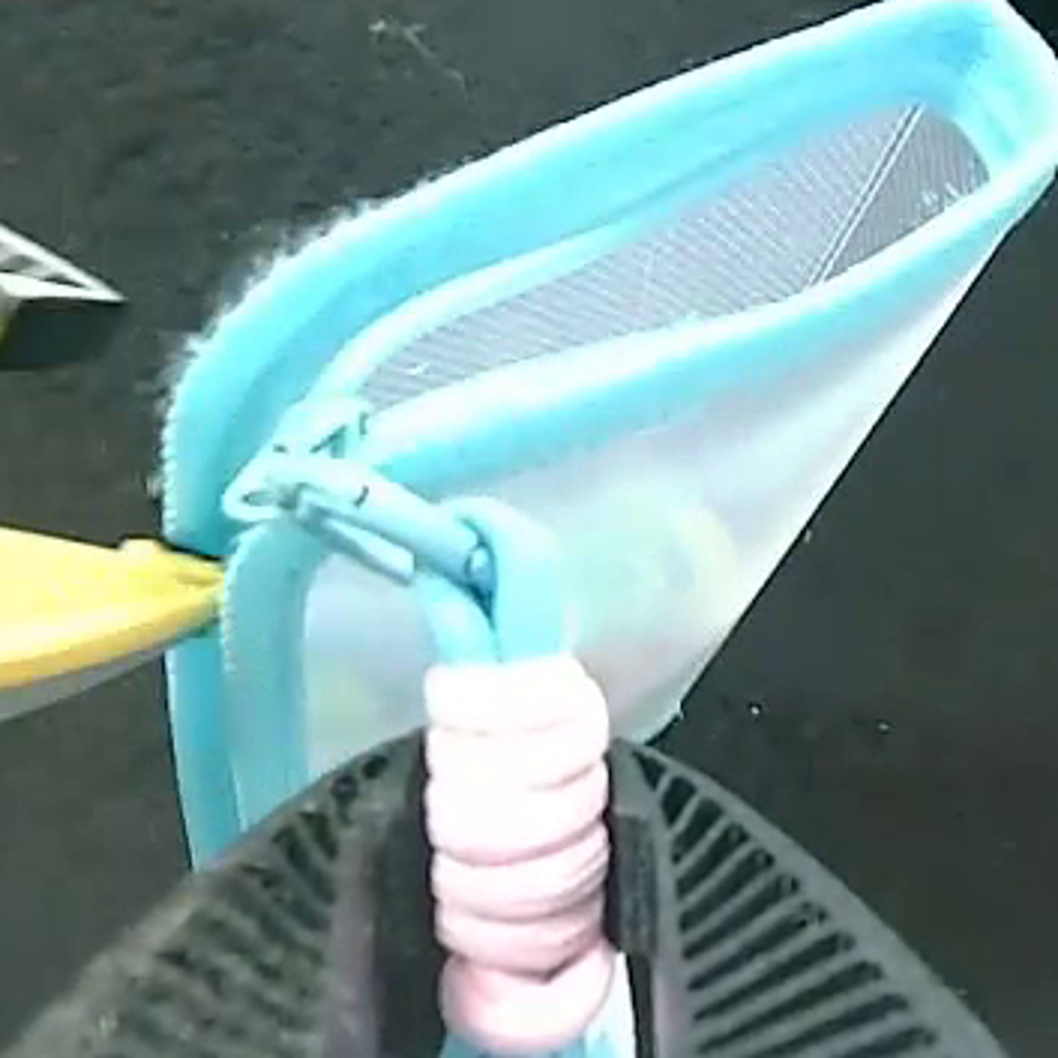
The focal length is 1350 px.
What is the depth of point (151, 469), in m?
0.349
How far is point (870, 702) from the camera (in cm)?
36.3
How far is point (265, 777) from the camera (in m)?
0.155
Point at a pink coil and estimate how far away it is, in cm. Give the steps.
Position in the image: (520, 732)
Edge pixels: (514, 664), (524, 1057)
Span in the image = sqrt((524 - 514)**2 + (1057 - 664)**2) = 393 px
Real span ~ 3.5 cm
Distance from the camera = focal length * real span / span in the image = 1350 * 3.5 / 393 = 12.0 cm
